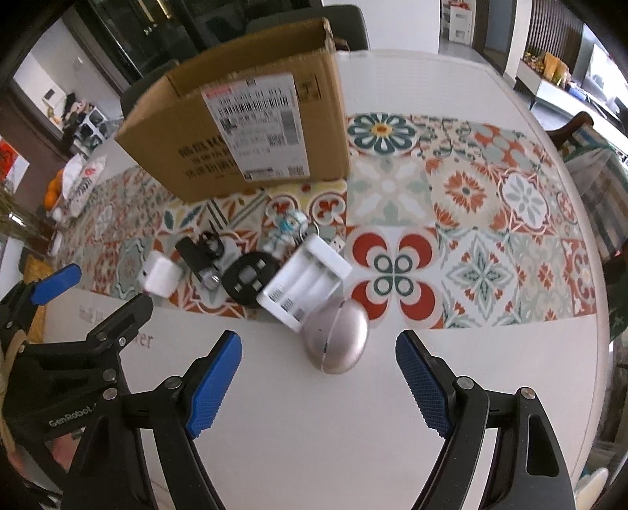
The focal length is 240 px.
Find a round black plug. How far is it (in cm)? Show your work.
Pixel: (251, 279)
Endpoints: (234, 301), (263, 251)
Span in the image = sqrt((263 - 234)^2 + (301 - 251)^2) = 58 px
Actual span: about 5.3 cm
Distance = focal length * actual span / span in the image = 240 * 5.3 / 58 = 21.9 cm
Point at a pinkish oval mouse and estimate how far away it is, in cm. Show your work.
Pixel: (338, 339)
Endpoints: (309, 360), (365, 311)
Span in the image = sqrt((365 - 309)^2 + (360 - 311)^2) = 74 px
Actual span: about 5.9 cm
Distance = focal length * actual span / span in the image = 240 * 5.9 / 74 = 19.1 cm
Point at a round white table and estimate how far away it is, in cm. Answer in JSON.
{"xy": [314, 432], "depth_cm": 18.3}
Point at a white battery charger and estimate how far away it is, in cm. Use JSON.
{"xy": [306, 281], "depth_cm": 20.9}
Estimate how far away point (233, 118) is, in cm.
16.8
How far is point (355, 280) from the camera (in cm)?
22.0
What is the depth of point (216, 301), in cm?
24.2
